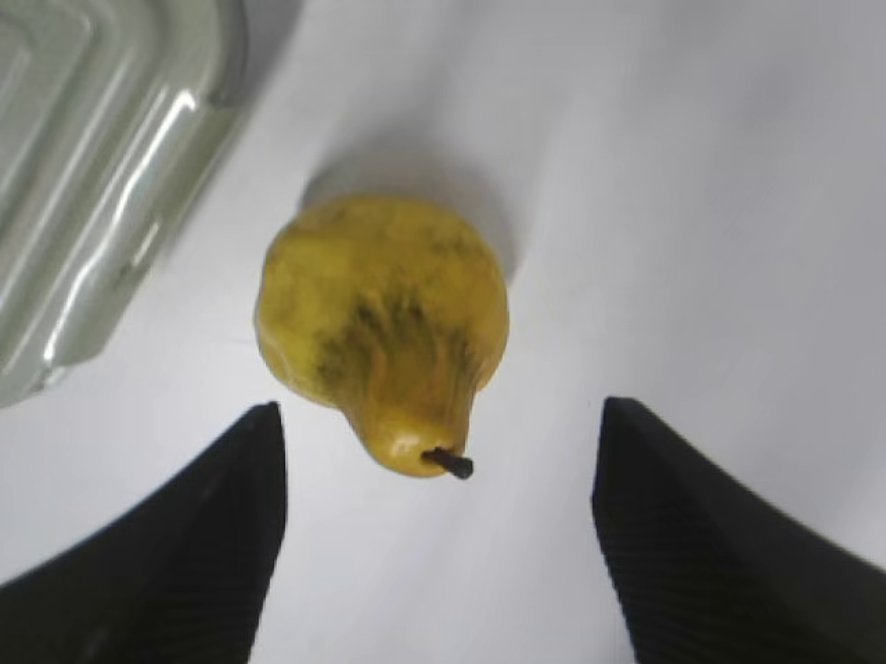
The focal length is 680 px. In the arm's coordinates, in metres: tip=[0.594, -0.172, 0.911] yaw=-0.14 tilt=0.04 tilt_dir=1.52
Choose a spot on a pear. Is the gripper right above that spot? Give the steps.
Pear: at (380, 324)
Where the gripper would land: (436, 321)
Gap right in the image ≈ -0.014 m
Gap up in the image ≈ -0.001 m
Image right, in the arm's axes = (cos(yaw), sin(yaw)) = (cos(-0.14), sin(-0.14)) = (0.990, -0.140)
Image up, in the arm's axes = (-sin(yaw), cos(yaw)) = (0.140, 0.990)
Move = gap right * image right + gap up * image up = -0.014 * (0.990, -0.140) + (-0.001) * (0.140, 0.990) = (-0.014, 0.001) m
Goal = tip + move = (0.594, -0.172) + (-0.014, 0.001) = (0.580, -0.171) m
Length of the move = sqrt((-0.014)^2 + 0.001^2) = 0.014 m
Lined up (within 0.02 m)? 0.014 < 0.02, so yes
